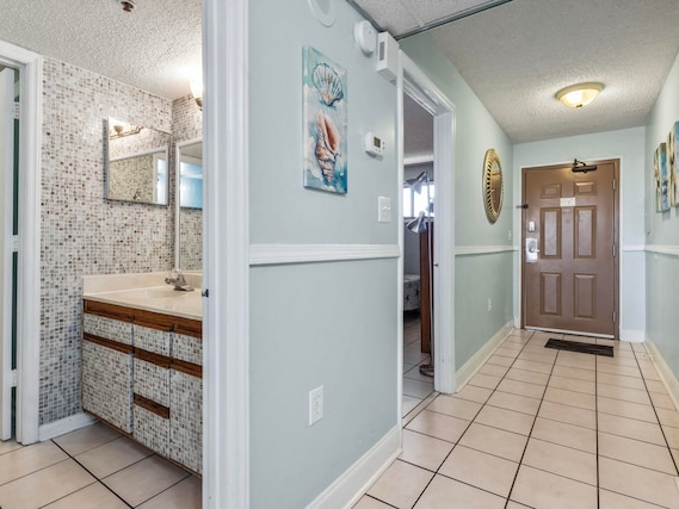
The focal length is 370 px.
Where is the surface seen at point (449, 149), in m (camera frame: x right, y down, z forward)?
(0.77, -0.74, 2.62)

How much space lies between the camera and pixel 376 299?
1751mm

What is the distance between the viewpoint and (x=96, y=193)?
7.56 ft

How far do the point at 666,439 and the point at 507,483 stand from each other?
3.55 feet

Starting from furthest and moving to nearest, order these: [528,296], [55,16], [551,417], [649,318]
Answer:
[528,296]
[649,318]
[551,417]
[55,16]

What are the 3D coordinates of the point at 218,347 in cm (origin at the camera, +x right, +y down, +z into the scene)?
(-34, 27, 107)

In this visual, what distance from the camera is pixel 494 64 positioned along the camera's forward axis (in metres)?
2.72

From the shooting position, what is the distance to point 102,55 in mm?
2117

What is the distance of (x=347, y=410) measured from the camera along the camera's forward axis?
5.09ft

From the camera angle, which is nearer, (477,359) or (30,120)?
(30,120)

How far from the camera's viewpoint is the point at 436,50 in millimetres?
2460

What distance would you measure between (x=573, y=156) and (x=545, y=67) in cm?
206

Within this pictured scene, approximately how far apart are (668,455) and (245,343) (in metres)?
2.18

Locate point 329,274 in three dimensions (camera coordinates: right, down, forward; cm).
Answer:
(-4, 8, 144)

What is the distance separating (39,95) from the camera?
2.03 meters

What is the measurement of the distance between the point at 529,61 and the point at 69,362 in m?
3.57

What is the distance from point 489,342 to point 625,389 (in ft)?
3.59

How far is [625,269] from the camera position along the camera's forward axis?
4.14 meters

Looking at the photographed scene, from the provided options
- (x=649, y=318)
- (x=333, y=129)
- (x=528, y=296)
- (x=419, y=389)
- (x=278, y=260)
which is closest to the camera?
(x=278, y=260)

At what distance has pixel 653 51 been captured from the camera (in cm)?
250

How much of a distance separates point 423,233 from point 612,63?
5.98ft

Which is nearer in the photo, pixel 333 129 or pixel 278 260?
pixel 278 260
